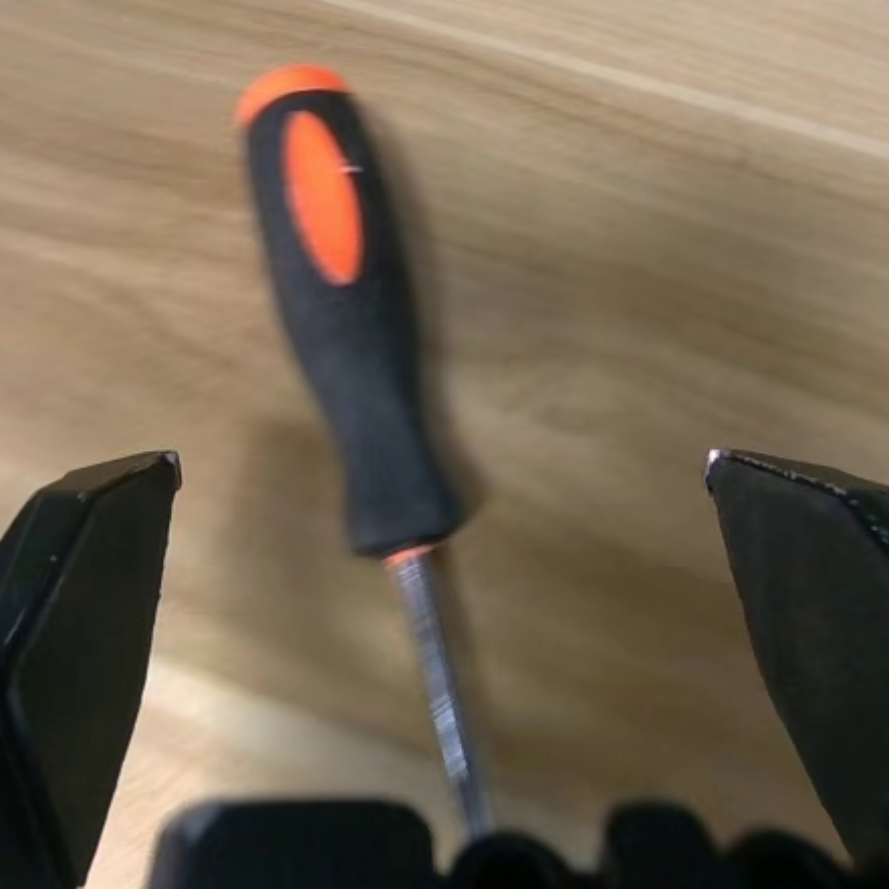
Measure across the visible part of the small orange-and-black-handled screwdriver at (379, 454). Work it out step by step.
Physical span ≈ 12.1 cm
Opposite edges: (295, 70), (452, 784)
Span in the image = √((452 − 295)² + (784 − 70)²) = 731 px
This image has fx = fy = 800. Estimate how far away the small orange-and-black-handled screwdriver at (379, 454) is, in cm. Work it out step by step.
Distance = focal length × physical span ÷ span in the image = 800 × 12.1 ÷ 731 = 13.2 cm
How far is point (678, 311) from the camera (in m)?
0.15
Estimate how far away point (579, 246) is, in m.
0.15
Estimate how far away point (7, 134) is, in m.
0.16
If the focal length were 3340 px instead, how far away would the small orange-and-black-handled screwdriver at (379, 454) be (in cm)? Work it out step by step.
Distance = focal length × physical span ÷ span in the image = 3340 × 12.1 ÷ 731 = 55.3 cm
